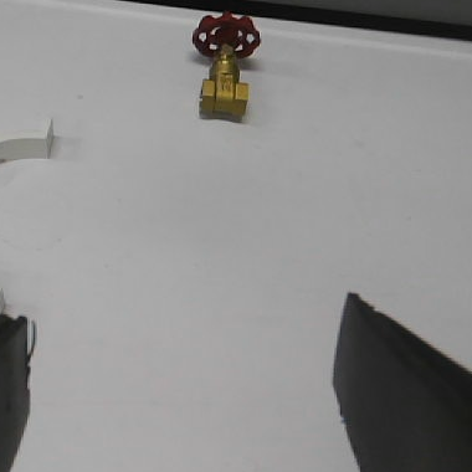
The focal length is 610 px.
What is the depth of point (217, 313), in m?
0.37
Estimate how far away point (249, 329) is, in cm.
36.6
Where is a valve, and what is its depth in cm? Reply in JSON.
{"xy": [225, 39], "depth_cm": 47.1}
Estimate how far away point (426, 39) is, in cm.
53.8
